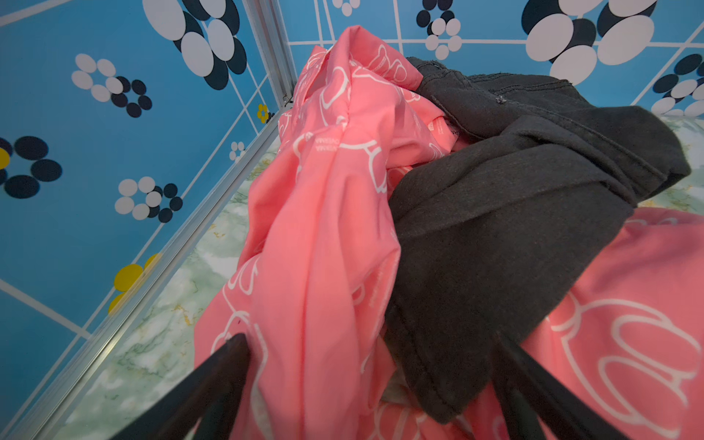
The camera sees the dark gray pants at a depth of 129 mm.
